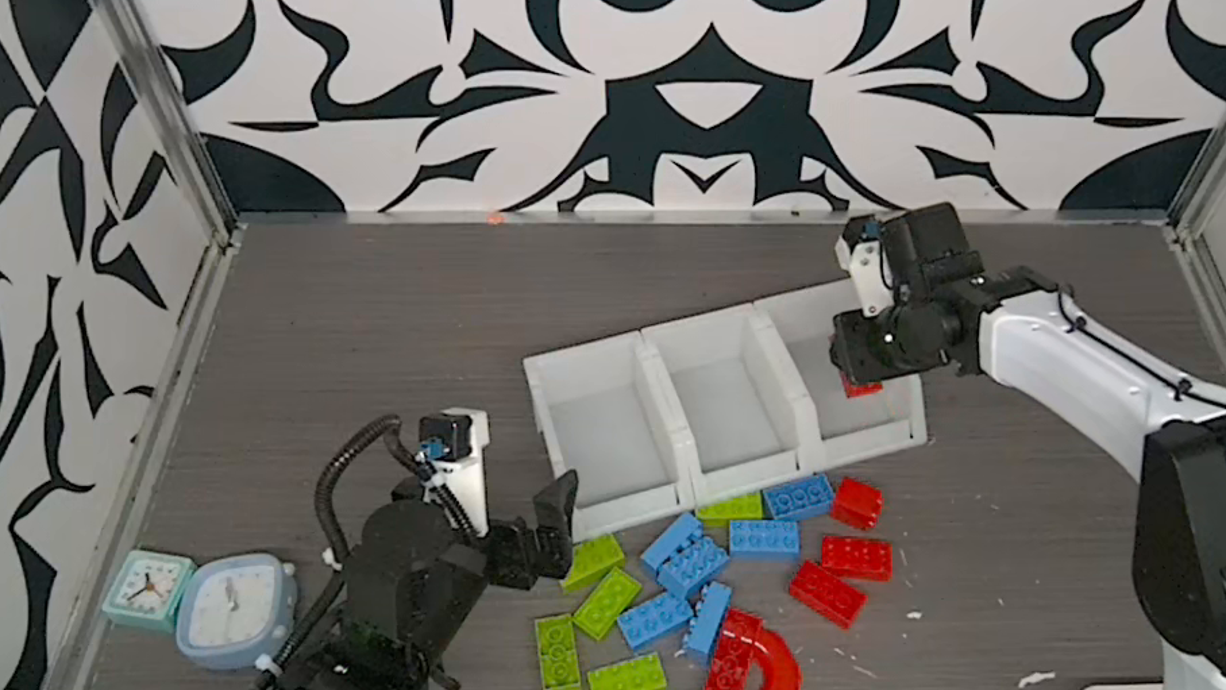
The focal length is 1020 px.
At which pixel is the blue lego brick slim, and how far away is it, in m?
(712, 600), 0.904 m
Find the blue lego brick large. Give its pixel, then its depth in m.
(685, 556), 0.931 m
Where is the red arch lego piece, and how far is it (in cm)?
(752, 681), 88.0 cm
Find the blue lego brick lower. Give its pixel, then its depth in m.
(646, 623), 0.898 m
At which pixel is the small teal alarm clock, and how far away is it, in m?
(150, 589), 0.916 m
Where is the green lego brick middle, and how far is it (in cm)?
(617, 589), 93.9 cm
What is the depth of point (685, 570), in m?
0.91
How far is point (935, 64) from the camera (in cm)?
112.9
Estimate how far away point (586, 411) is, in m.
1.04
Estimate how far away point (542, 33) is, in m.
1.10
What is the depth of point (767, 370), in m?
1.01
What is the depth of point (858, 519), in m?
0.97
